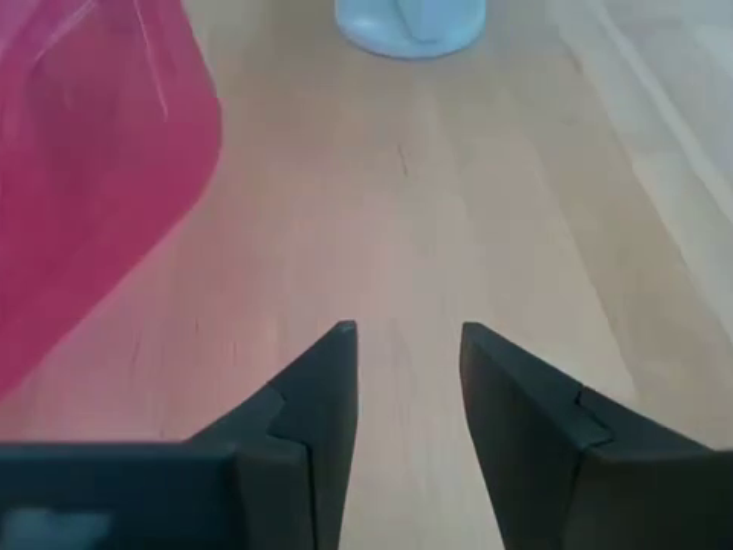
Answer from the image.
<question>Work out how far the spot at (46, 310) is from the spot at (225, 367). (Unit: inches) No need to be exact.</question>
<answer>3 inches.</answer>
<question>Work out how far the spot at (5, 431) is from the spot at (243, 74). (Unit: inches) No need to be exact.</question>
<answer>9 inches.</answer>
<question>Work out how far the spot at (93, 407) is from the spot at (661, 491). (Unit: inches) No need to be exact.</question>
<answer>8 inches.</answer>
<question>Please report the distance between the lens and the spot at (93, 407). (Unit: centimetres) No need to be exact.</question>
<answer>19 centimetres.</answer>
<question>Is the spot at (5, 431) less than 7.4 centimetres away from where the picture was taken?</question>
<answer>No.</answer>
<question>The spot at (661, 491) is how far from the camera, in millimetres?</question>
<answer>49 millimetres.</answer>
